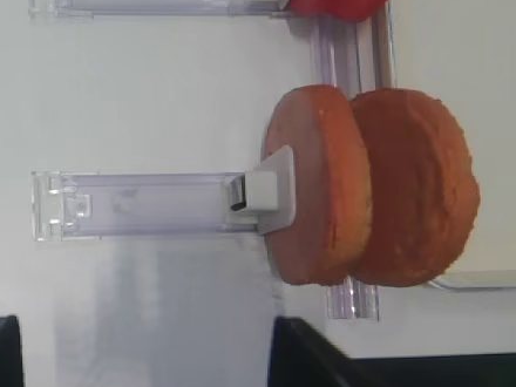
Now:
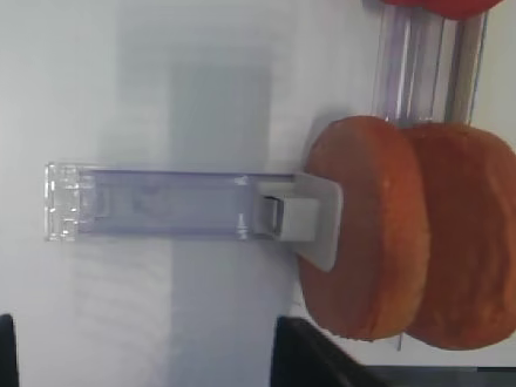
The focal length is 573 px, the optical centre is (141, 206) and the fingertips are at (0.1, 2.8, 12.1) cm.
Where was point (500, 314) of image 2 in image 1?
[447, 221]
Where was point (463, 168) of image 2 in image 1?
[390, 112]
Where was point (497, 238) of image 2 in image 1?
[427, 154]
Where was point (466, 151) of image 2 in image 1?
[389, 100]
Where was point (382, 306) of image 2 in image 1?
[337, 232]
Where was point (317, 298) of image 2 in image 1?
[282, 256]
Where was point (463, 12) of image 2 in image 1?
[366, 9]
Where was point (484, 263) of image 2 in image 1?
[423, 179]
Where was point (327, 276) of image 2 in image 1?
[290, 230]
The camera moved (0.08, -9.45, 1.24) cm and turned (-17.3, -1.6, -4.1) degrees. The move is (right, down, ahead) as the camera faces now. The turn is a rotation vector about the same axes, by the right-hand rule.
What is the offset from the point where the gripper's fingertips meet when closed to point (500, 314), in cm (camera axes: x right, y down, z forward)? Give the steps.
Match in image 1: (447, 221)
Lens distortion: small
Corrected for the turn = (447, 221) rotated by (17.3, 1.6, 4.1) degrees = (483, 67)
Shift in y = 67 - 314 = -247 px
Pixels from centre = 67 - 206 = -139 px
Depth = (focal length * move down - pixels from centre * move ahead) / shift = (573 * (-9.45) - (-139) * 1.24) / (-247) = (-5414.85 - (-172.36)) / (-247) = -5242.49 / (-247) = 21.2 cm
Right of the camera ≈ 13.1 cm
Down from the camera ≈ 4.0 cm
From the fingertips = (right, down, depth) - fingertips = (13.1, 4.0, 21.2) - (0.1, 2.8, 12.1) = (13.0, 1.2, 9.1) cm
If I closed now, would that point be between the fingertips? no
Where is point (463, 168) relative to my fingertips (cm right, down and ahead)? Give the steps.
Match in image 1: (390, 112)
Lens distortion: small
Corrected for the turn = (390, 112) rotated by (17.3, 1.6, 4.1) degrees = (449, -62)
Shift in y = -62 - 168 = -230 px
Pixels from centre = -62 - 206 = -268 px
Depth = (focal length * move down - pixels from centre * move ahead) / shift = (573 * (-9.45) - (-268) * 1.24) / (-230) = (-5414.85 - (-332.32)) / (-230) = -5082.53 / (-230) = 22.1 cm
Right of the camera = (x - centre x) * depth / focal length = (463 - 141) * 22.1 / 573 = 12.4 cm
Down from the camera = (y - centre y) * depth / focal length = (168 - 206) * 22.1 / 573 = -1.5 cm
From the fingertips = (right, down, depth) - fingertips = (12.4, -1.5, 22.1) - (0.1, 2.8, 12.1) = (12.3, -4.3, 10.0) cm
If I closed now, would that point be between the fingertips? no
